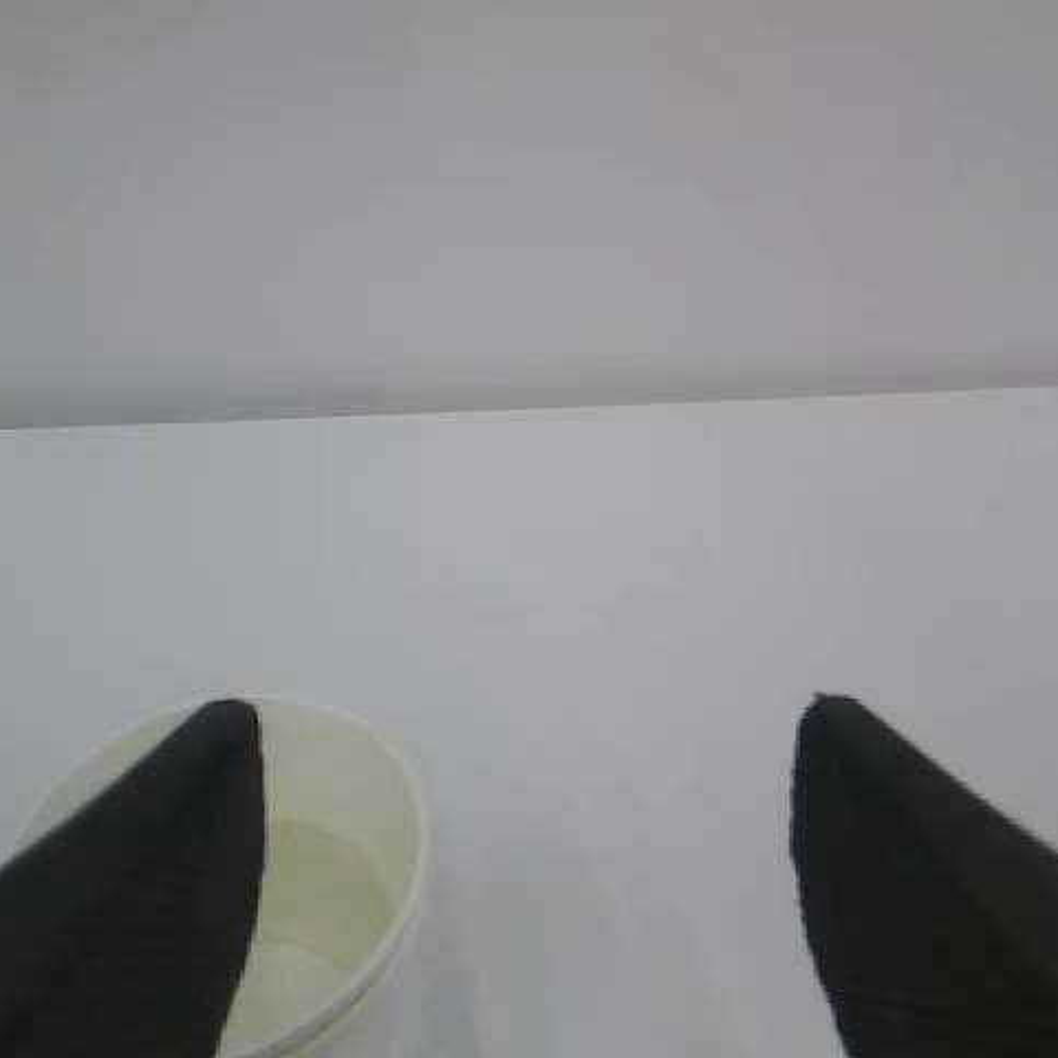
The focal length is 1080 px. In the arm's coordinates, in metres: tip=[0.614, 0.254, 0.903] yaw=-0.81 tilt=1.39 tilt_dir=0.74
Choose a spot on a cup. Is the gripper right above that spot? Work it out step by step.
Cup: pixel (336, 871)
Going straight down, the gripper lands: below the image
Offset right in the image ~ -0.028 m
Offset up in the image ~ 0.061 m
Image right, in the arm's axes = (cos(yaw), sin(yaw)) = (cos(-0.81), sin(-0.81)) = (0.689, -0.724)
Image up, in the arm's axes = (-sin(yaw), cos(yaw)) = (0.724, 0.689)
Move = offset right * image right + offset up * image up = -0.028 * (0.689, -0.724) + 0.061 * (0.724, 0.689) = (0.025, 0.062) m
Target = tip + move = (0.614, 0.254) + (0.025, 0.062) = (0.639, 0.316) m
Distance to move = sqrt(0.025**2 + 0.062**2) = 0.067 m
Lined up (within 0.02 m)? 0.067 >= 0.02, so no
